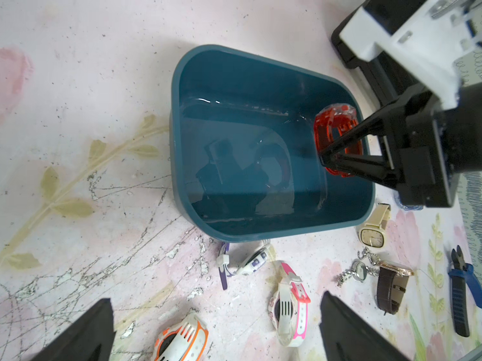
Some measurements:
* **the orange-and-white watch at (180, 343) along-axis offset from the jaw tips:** 4.5 centimetres
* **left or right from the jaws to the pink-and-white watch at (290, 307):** Right
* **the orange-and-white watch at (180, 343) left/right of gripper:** Left
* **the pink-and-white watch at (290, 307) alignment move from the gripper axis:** 7.7 centimetres right and 12.2 centimetres down
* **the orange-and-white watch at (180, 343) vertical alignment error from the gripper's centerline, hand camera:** 10.4 centimetres down
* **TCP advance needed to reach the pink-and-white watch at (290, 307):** 8.9 centimetres
